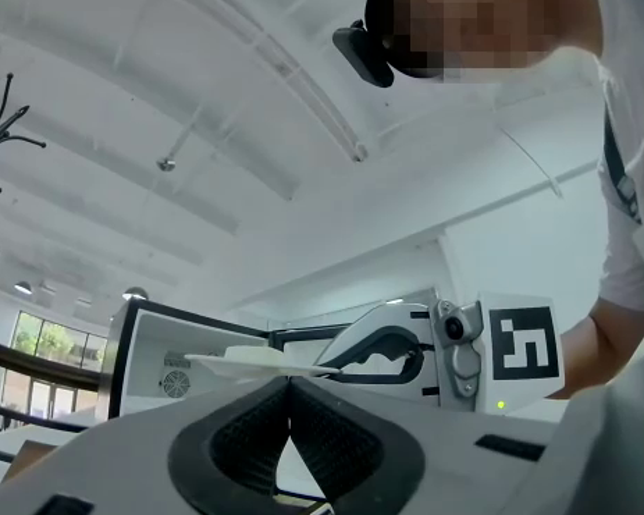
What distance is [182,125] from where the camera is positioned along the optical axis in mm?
2449

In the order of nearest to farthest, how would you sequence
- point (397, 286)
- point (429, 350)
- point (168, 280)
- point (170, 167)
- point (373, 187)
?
point (429, 350) < point (170, 167) < point (373, 187) < point (397, 286) < point (168, 280)

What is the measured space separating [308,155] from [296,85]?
1204mm

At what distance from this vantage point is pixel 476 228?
6.608ft

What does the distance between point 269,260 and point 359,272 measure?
5.793ft

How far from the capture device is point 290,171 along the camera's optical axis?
3584 millimetres

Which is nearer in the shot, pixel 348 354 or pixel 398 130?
pixel 348 354

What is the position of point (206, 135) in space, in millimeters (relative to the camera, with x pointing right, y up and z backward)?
(-1614, 1830, -2577)

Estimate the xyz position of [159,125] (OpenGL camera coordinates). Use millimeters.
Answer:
(-2347, 2073, -2341)

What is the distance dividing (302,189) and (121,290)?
6.62 m

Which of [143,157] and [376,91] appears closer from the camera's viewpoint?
[376,91]

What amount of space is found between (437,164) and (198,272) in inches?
223.46

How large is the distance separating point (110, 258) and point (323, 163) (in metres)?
6.00

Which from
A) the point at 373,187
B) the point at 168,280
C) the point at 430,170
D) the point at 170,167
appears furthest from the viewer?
the point at 168,280

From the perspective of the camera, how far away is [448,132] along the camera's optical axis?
249.4 cm

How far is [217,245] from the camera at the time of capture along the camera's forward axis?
4.77 m

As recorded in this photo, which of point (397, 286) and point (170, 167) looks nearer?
point (170, 167)

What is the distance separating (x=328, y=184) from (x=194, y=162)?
2.32 meters

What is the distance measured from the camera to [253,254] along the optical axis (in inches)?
156.81

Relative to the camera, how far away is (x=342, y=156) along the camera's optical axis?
331.6 cm

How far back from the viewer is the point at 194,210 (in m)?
3.75

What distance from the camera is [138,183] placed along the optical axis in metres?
2.96

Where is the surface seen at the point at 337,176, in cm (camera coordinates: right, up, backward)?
(27.2, 135.2, -343.3)
